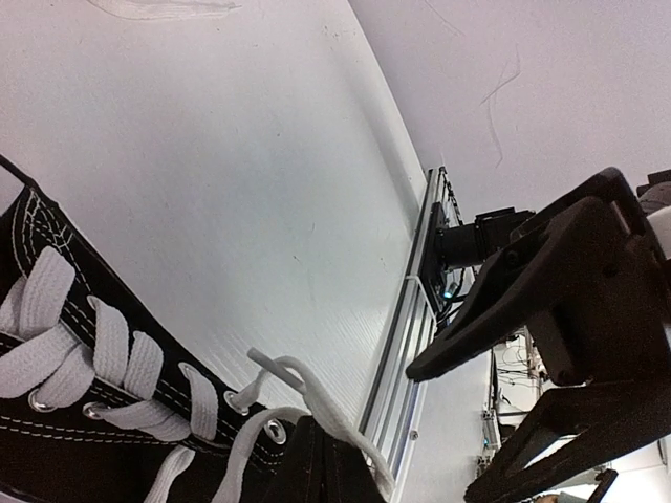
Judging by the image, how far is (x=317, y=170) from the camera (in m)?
0.288

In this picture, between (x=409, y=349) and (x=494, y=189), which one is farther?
(x=494, y=189)

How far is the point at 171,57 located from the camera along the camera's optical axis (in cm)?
17.2

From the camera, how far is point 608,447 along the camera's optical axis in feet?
0.246

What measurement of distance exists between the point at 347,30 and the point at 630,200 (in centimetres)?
44.2

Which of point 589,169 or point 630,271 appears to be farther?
point 589,169

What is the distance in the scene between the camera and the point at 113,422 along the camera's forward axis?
0.076 meters

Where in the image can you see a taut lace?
[316,402]

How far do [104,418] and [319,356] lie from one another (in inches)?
7.07

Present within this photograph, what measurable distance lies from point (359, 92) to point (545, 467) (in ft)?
1.373

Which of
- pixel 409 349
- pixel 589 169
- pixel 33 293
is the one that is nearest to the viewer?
pixel 33 293

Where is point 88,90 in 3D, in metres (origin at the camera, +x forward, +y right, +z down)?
(0.127, -0.108, -0.070)

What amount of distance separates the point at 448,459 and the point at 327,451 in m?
0.484

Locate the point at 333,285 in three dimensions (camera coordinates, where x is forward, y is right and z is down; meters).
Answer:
(0.277, 0.006, 0.031)

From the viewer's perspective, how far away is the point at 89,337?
0.239ft

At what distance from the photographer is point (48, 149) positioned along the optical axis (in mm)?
110

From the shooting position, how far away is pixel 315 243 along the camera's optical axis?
0.266 m

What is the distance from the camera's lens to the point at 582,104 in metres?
0.470
